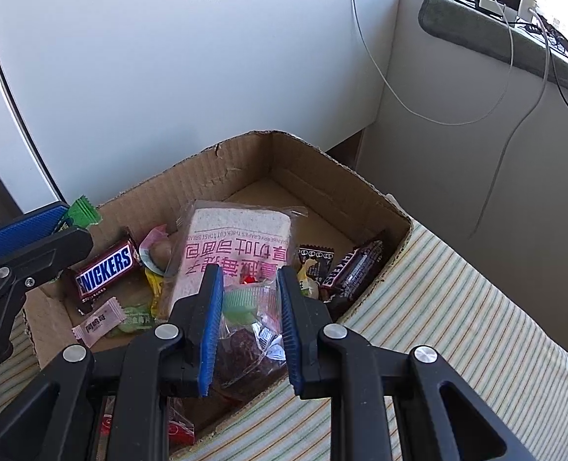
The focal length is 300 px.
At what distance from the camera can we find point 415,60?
0.481 metres

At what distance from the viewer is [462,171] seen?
1.744ft

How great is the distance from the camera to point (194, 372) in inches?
2.77

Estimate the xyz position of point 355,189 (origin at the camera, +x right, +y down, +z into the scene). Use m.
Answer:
(0.059, -0.033, 0.244)

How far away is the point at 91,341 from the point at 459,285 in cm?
31.9

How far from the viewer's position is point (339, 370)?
0.237 feet

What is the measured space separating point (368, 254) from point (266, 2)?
0.279 m

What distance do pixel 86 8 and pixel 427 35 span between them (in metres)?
0.544

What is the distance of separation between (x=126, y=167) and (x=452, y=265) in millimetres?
344

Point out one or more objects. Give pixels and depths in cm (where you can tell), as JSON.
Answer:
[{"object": "cardboard box", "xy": [156, 187], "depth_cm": 22.7}, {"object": "small clear-wrapped green sweet", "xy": [245, 303]}]

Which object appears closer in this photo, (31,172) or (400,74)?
(31,172)

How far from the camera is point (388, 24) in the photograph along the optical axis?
0.444 metres

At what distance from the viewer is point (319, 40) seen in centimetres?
35.6

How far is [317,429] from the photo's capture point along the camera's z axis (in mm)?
177

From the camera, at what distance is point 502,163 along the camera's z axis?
45.4cm

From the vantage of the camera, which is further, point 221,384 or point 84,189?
point 84,189

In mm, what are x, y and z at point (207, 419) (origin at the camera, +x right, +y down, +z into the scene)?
(-46, 128, 170)

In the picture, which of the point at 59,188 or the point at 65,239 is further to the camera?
the point at 59,188
